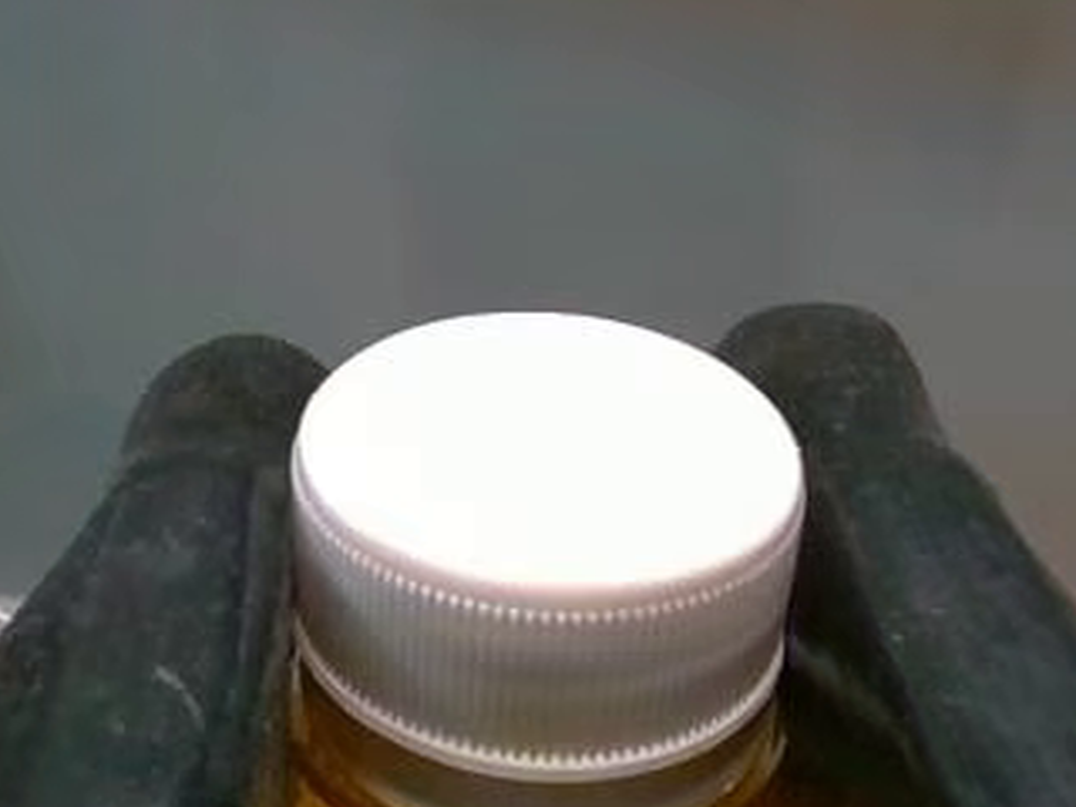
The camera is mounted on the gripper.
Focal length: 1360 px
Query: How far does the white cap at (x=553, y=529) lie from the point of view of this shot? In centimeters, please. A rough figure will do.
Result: around 7 centimeters
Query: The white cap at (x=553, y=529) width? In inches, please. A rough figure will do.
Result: around 1 inch
